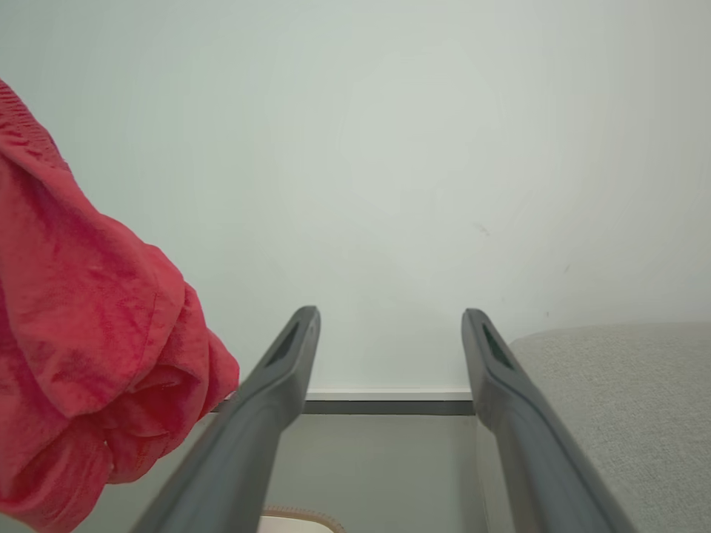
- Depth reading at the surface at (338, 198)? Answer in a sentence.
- I'd say 71.9 cm.
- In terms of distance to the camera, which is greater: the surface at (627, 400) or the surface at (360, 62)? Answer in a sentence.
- The surface at (360, 62) is further.
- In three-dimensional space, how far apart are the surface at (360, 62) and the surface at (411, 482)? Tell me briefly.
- 77.1 cm
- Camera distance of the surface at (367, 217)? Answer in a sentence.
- I'd say 71.9 cm.
